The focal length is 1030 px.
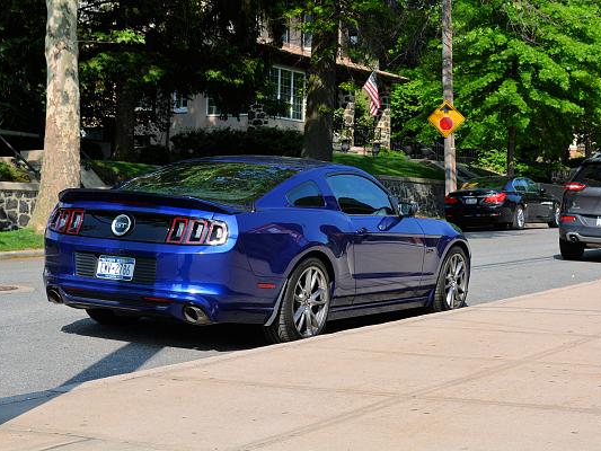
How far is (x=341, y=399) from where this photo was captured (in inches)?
242

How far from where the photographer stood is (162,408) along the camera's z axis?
5858mm

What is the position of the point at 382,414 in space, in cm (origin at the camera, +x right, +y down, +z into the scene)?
(46, 105, 573)

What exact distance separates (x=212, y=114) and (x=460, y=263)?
99.3 feet

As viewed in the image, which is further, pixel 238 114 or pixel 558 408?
pixel 238 114

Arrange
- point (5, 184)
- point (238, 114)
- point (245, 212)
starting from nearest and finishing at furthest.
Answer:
point (245, 212)
point (5, 184)
point (238, 114)

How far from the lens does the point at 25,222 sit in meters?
23.8

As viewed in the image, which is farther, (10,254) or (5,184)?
(5,184)

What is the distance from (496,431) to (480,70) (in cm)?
3270

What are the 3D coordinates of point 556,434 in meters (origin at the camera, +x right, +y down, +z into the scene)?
(1.31, 1.07, 5.26)

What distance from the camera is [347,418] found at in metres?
5.63

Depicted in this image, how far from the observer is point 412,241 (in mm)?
10221

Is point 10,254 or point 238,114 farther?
point 238,114

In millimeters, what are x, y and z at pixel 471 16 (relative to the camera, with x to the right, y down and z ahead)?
(6092, -7435, 36614)

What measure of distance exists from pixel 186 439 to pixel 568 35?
34.9 m

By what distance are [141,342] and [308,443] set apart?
13.5ft

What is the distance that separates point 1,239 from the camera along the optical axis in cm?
1938

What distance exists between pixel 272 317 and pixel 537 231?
22409 mm

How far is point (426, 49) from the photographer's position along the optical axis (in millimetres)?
37695

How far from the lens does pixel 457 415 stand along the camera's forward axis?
5700 millimetres

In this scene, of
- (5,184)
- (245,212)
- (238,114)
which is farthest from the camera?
(238,114)

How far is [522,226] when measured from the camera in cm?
3042

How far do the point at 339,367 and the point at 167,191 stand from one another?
2.51 m
